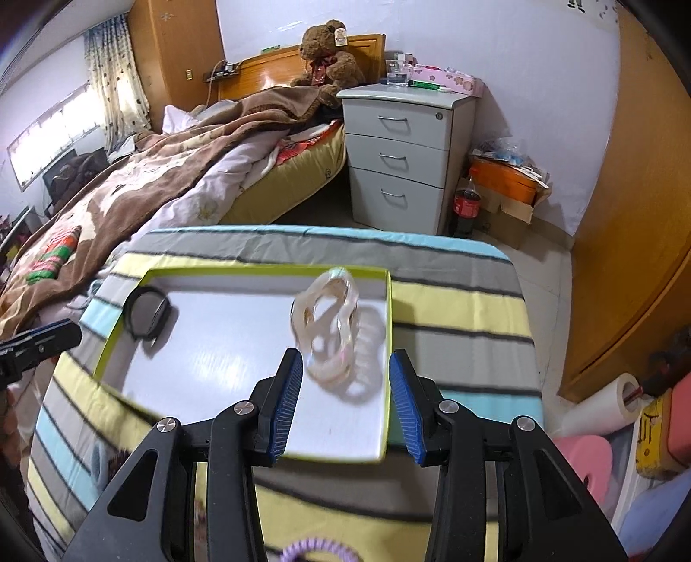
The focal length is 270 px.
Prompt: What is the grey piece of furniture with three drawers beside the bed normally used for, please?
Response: Storing belongings

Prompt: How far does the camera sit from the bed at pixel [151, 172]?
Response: 79.6cm.

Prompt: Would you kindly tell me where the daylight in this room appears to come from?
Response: The window on the left

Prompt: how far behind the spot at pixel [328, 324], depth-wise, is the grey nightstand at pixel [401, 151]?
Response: 56.2cm.

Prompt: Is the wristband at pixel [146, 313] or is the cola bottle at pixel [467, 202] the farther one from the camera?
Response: The cola bottle.

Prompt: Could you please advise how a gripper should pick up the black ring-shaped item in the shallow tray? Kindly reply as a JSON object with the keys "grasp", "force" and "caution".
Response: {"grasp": "pinch one side of the ring's band between the two jaws", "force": "gentle", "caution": "avoid pushing down on the tray or knocking its raised rim"}

